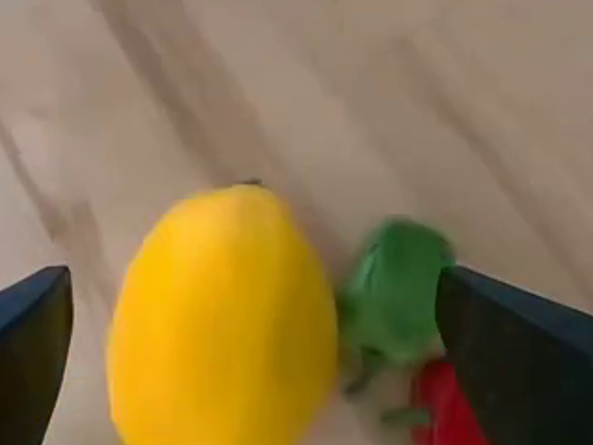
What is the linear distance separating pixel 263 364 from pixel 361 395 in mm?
53

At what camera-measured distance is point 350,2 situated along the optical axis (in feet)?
0.63

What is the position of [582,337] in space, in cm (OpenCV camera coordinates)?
(3.6, 1.5, 8.3)

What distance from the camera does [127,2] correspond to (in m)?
0.19

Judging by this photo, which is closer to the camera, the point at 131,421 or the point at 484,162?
the point at 131,421

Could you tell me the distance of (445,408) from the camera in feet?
0.47

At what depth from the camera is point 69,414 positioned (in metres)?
0.15

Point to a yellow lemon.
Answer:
[222, 341]

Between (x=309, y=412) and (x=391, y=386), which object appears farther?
(x=391, y=386)

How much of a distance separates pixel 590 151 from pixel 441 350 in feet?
0.25

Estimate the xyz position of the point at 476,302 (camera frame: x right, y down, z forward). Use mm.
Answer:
(29, 13, 103)

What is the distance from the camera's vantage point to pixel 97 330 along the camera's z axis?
0.528 feet

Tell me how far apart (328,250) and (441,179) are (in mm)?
39

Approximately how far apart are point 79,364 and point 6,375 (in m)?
0.09

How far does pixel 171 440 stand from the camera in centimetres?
11.8

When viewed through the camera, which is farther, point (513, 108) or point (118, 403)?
point (513, 108)

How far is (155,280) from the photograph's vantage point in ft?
0.41

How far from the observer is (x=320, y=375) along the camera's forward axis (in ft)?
0.42
